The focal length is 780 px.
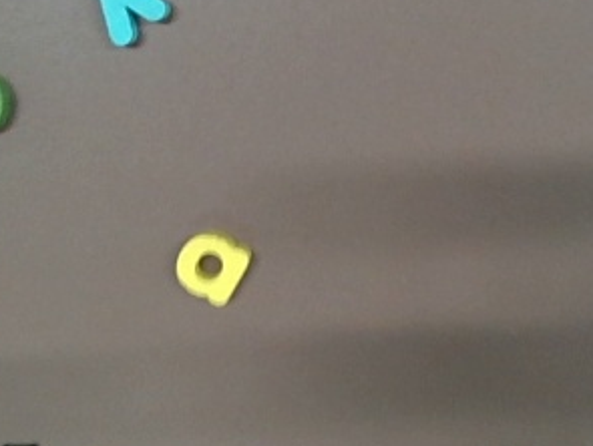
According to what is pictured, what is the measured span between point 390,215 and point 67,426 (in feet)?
0.527

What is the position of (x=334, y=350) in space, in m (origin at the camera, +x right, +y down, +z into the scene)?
(0.016, 0.051, 0.318)

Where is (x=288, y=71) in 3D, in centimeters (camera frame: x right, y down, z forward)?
(-0.3, -5.7, 29.1)

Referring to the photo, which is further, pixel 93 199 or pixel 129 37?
pixel 93 199

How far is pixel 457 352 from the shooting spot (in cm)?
31.6

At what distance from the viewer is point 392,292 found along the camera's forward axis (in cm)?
31.1

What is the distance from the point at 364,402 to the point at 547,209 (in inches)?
4.25

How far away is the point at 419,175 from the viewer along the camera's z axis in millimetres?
299

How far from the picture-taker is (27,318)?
0.320 metres

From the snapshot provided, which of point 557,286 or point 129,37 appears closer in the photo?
point 129,37

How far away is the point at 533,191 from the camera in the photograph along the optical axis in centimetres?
29.8

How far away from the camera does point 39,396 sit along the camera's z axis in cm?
32.8

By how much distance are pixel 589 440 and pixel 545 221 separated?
97 millimetres

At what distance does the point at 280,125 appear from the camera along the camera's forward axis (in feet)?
0.972

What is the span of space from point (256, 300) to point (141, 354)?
0.172ft

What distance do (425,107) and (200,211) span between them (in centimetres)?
9.6

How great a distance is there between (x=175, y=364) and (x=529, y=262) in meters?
0.148

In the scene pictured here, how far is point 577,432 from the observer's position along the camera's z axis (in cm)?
32.3

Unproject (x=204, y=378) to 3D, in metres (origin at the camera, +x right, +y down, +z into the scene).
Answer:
(-0.037, 0.063, 0.323)

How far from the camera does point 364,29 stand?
28.6 cm
